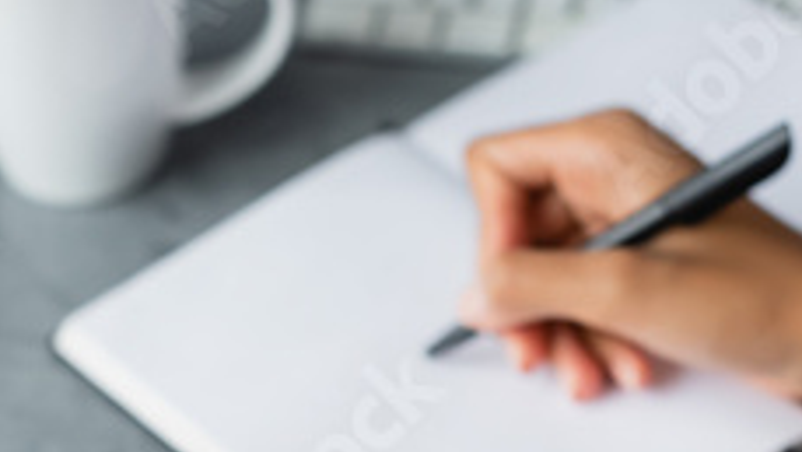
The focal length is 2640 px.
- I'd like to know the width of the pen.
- 0.9 cm
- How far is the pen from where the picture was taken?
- 69.6 cm
